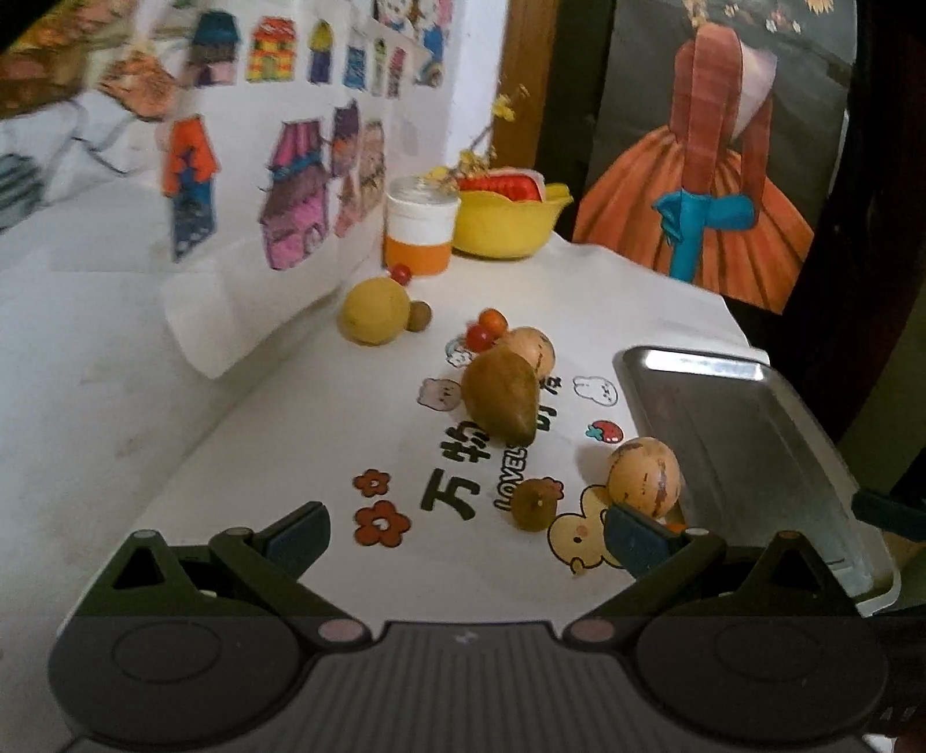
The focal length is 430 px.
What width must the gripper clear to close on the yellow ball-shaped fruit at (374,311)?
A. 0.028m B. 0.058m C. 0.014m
B
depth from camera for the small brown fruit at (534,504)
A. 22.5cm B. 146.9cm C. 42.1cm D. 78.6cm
A
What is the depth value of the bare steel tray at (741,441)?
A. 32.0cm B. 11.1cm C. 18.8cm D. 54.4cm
A
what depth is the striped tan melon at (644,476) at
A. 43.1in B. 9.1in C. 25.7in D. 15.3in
B
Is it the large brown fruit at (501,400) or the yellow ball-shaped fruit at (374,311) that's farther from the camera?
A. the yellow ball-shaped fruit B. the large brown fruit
A
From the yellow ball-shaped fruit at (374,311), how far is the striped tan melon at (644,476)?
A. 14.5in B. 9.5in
B
